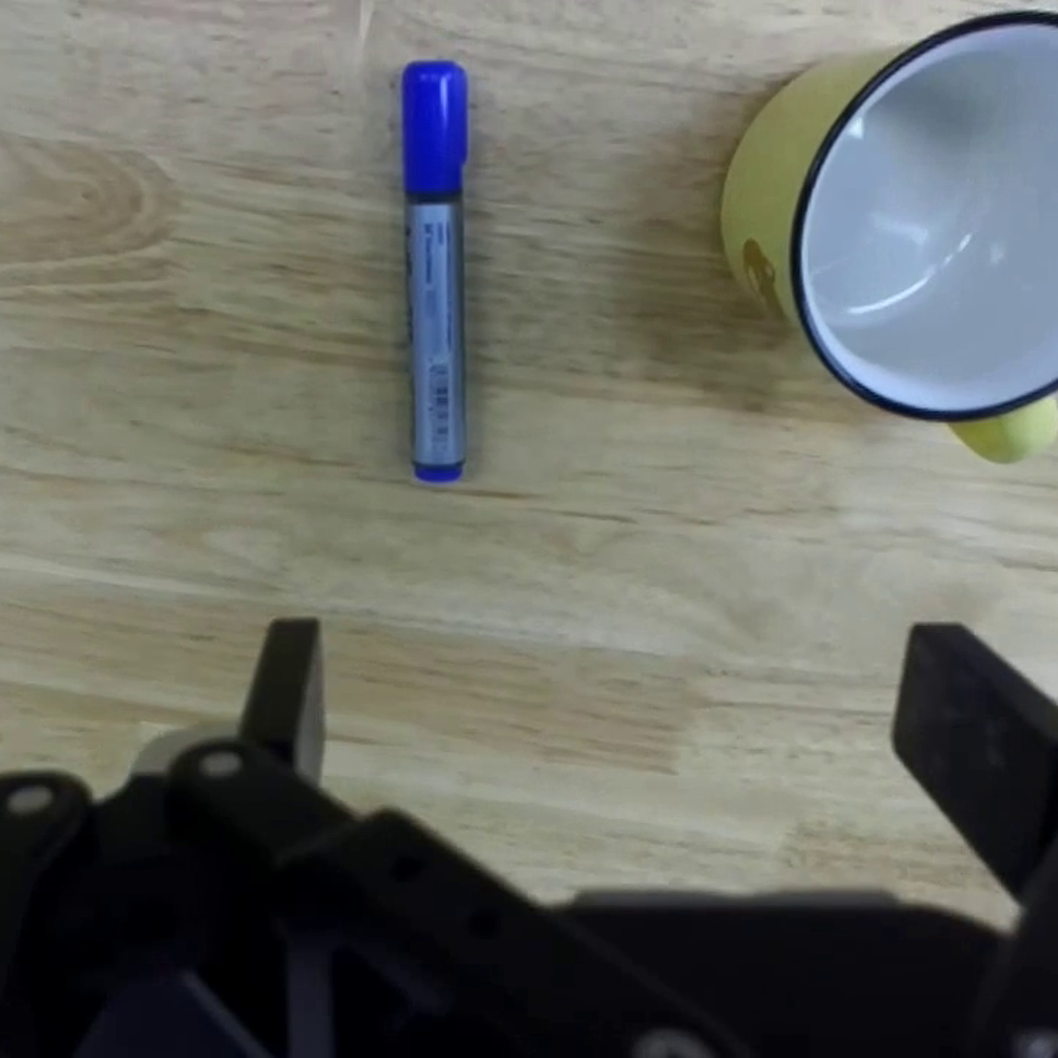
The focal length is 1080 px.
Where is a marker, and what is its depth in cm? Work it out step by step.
Pixel: (437, 303)
Opposite edges: (434, 60), (434, 482)
Size in the image = 482 - 60 = 422 px
True size ≈ 12.7 cm
Distance from the camera = focal length × true size / size in the image = 1080 × 12.7 / 422 = 32.5 cm
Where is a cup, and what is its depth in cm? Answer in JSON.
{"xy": [982, 221], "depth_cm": 32.7}
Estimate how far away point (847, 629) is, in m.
0.398
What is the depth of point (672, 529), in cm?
38.2
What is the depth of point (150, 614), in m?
0.390
